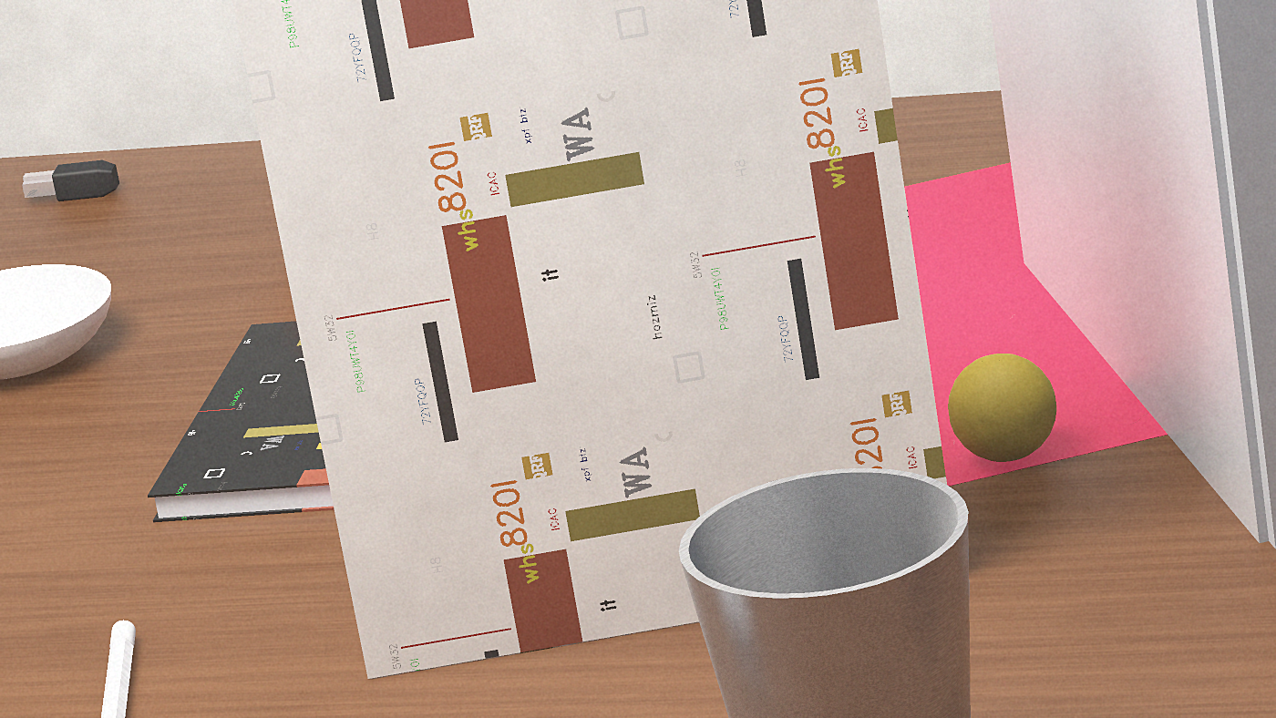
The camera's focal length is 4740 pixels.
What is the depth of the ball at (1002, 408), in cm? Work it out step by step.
True size ≈ 3.9 cm
Edges: (1002, 353), (1002, 461)
Size in the image = 461 - 353 = 108 px
Depth = focal length * true size / size in the image = 4740 * 3.9 / 108 = 171.2 cm
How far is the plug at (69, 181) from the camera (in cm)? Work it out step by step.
True size ≈ 4.5 cm
Edges: (23, 186), (118, 176)
Size in the image = sqrt((118 - 23)^2 + (186 - 176)^2) = 96 px
Depth = focal length * true size / size in the image = 4740 * 4.5 / 96 = 222.2 cm
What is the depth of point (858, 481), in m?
1.48
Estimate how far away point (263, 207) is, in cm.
211.4
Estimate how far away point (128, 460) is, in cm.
187.2
